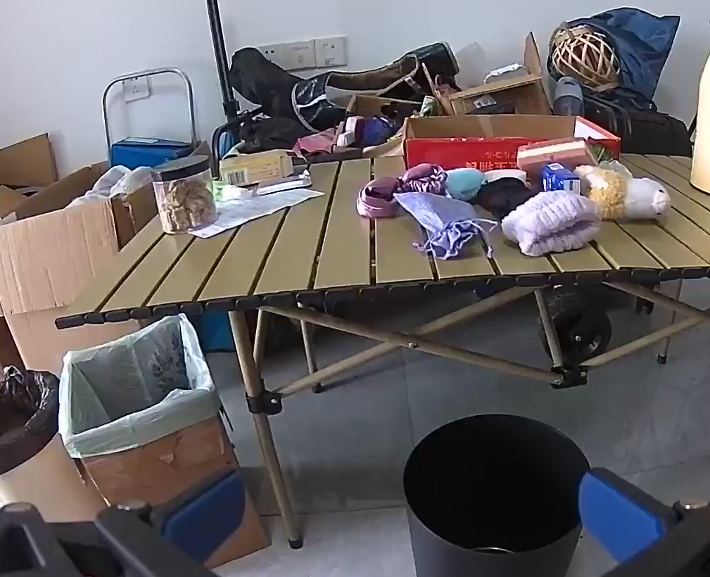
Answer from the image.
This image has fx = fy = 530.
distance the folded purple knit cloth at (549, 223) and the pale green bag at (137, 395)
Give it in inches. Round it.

Roughly 27 inches

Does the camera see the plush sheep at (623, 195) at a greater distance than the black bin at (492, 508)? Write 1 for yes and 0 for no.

0

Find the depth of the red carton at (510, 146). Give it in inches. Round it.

Roughly 29 inches

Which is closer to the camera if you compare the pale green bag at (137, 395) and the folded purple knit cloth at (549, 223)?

The folded purple knit cloth

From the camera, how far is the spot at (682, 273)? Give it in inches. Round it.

Roughly 18 inches

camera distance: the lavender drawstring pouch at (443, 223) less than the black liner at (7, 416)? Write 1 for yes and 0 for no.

1

